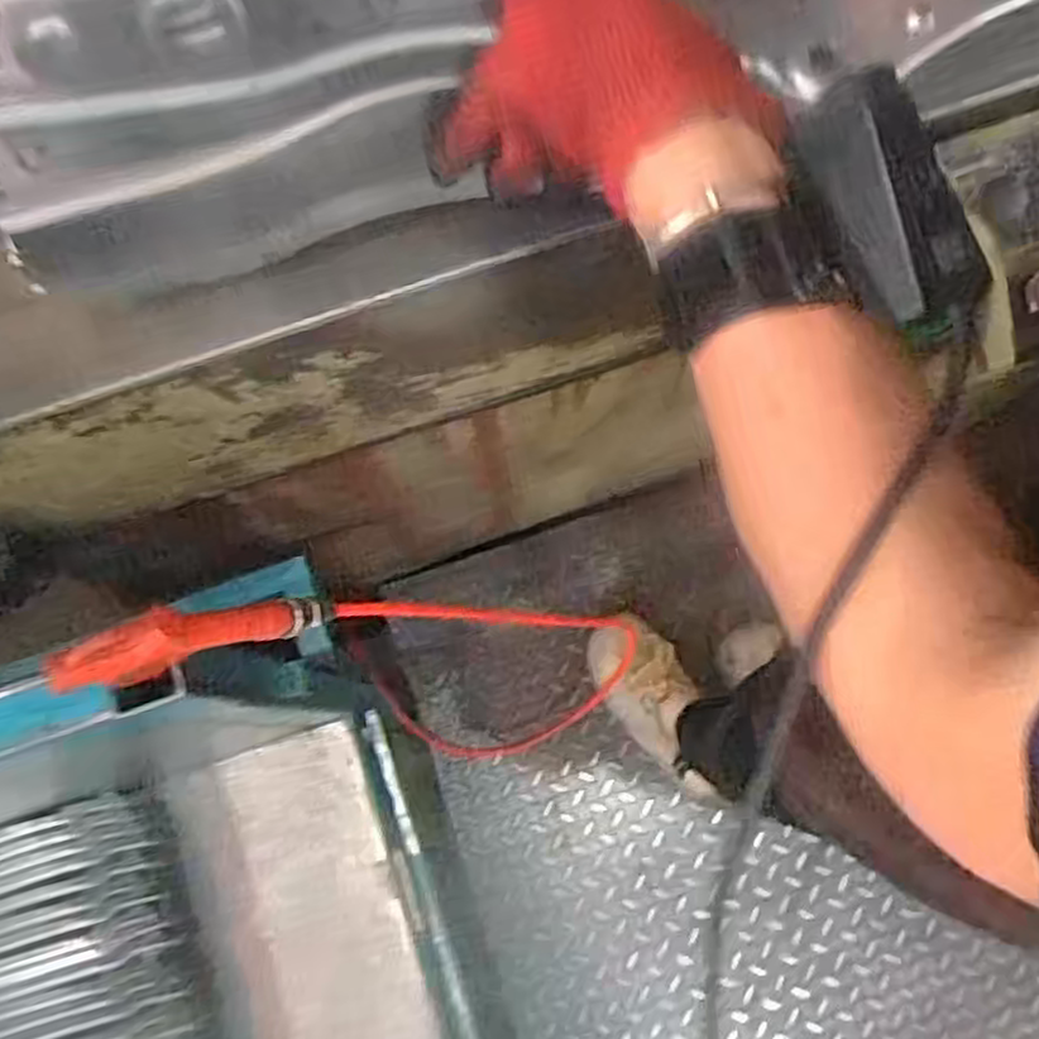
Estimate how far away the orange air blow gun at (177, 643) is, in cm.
49.8
